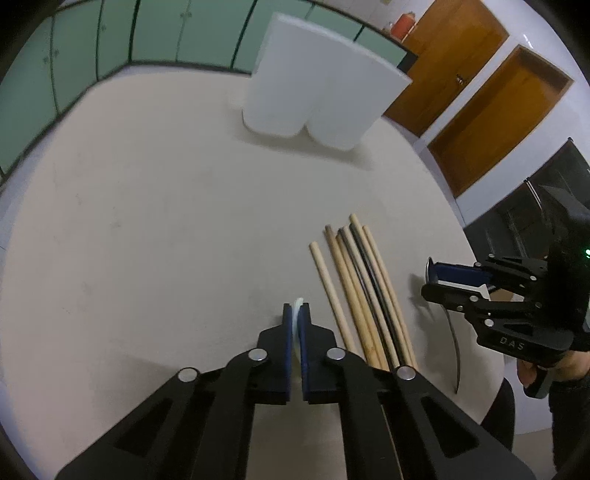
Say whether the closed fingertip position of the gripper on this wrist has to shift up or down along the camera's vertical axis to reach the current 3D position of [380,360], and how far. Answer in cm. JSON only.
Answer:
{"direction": "down", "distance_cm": 4.4}

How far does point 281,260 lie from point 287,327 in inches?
2.29

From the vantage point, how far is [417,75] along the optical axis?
148.9cm

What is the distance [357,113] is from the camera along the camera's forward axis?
199 millimetres

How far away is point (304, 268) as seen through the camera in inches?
6.15

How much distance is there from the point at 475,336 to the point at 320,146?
307mm

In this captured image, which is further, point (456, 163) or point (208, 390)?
point (456, 163)

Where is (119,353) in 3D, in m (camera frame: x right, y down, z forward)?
(-0.096, 0.056, 0.086)

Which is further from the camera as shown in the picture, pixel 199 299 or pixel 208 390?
pixel 199 299

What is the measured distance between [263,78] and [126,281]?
18.7cm

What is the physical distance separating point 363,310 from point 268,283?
7.2cm

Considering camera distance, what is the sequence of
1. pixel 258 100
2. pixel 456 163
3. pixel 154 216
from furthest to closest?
pixel 456 163
pixel 258 100
pixel 154 216

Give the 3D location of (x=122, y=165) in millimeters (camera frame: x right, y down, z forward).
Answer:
(-139, -68, 133)

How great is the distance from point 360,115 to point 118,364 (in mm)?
288

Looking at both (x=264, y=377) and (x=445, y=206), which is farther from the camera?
(x=445, y=206)

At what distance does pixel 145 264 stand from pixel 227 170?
0.099m

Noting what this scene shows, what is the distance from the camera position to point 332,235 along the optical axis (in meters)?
0.177

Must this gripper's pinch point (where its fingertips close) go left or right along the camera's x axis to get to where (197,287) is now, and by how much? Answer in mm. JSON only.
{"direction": "left", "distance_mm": 56}

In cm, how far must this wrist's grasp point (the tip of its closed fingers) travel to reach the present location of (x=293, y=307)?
0.9

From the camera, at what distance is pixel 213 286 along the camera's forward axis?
126mm

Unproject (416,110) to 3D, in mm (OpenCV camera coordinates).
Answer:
(1344, -1550, 1862)

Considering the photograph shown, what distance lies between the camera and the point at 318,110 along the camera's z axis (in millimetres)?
200

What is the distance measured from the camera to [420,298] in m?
0.191

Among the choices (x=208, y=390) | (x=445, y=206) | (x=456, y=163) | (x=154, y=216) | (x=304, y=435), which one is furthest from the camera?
(x=456, y=163)

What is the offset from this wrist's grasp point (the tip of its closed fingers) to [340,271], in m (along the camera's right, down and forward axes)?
(0.034, -0.019, 0.035)

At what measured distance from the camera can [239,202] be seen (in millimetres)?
160

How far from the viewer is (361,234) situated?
19.1 centimetres
